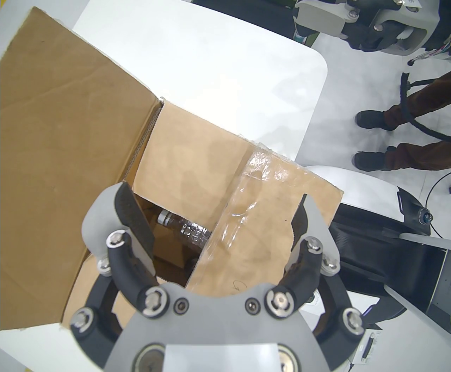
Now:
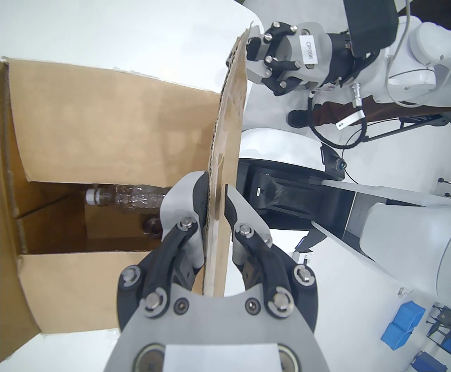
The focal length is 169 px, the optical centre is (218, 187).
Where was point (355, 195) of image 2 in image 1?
[445, 255]
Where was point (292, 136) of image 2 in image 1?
[361, 177]
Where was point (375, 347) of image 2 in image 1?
out of view
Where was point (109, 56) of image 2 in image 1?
[184, 90]
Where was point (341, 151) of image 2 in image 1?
[425, 201]
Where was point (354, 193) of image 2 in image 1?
[445, 252]
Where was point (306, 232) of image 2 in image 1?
[376, 299]
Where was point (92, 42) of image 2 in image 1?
[172, 79]
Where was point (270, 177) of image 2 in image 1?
hidden
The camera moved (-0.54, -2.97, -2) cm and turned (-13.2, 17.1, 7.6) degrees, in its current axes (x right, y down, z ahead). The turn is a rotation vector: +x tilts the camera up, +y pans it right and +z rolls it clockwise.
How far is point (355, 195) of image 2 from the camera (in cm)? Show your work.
Match in image 1: (445, 255)
Lens distortion: too large to triangulate
Depth ≈ 71.0 cm
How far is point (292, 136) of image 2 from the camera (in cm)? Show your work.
Match in image 1: (361, 177)
Lens distortion: too large to triangulate
Depth ≈ 71.0 cm
